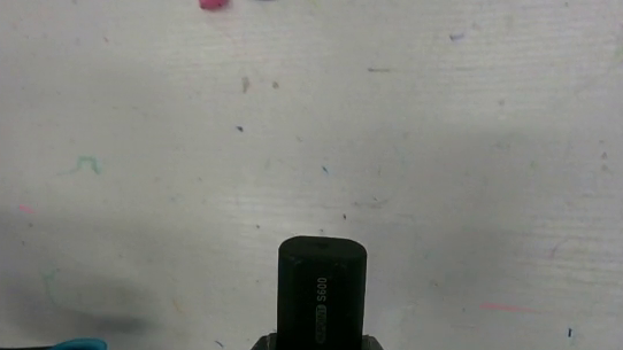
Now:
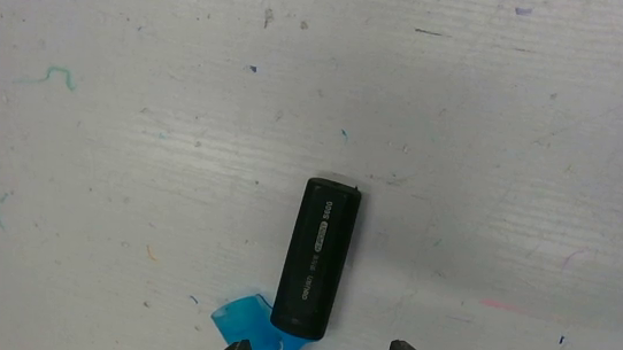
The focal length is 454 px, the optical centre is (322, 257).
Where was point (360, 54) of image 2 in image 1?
[326, 99]
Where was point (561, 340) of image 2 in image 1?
[569, 333]
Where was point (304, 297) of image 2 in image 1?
moved
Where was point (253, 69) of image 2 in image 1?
[240, 129]
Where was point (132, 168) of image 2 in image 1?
[152, 231]
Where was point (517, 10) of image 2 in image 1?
[451, 37]
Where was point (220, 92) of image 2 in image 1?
[215, 153]
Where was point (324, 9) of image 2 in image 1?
[290, 69]
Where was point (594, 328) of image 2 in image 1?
[599, 316]
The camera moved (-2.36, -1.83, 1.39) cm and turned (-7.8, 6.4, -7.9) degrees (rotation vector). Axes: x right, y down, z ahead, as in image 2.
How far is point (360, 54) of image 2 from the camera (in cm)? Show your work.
Same point in image 1: (326, 99)
Lens distortion: small
Corrected for the turn = (326, 99) rotated by (7.8, -6.4, 7.9) degrees = (301, 24)
Disparity in x = 301 - 360 = -59 px
Pixels from centre = 301 - 322 = -21 px
Depth = (focal length × move right - pixels from centre × move ahead) / disparity = (454 × (-2.36) - (-21) × 1.39) / (-59) = (-1071.44 - (-29.19)) / (-59) = -1042.25 / (-59) = 17.7 cm
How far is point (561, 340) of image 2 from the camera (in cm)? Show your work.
Same point in image 1: (569, 333)
Lens distortion: small
Corrected for the turn = (569, 333) rotated by (7.8, -6.4, 7.9) degrees = (496, 296)
Disparity in x = 496 - 561 = -65 px
Pixels from centre = 496 - 322 = 174 px
Depth = (focal length × move right - pixels from centre × move ahead) / disparity = (454 × (-2.36) - 174 × 1.39) / (-65) = (-1071.44 - 241.86) / (-65) = -1313.3 / (-65) = 20.2 cm
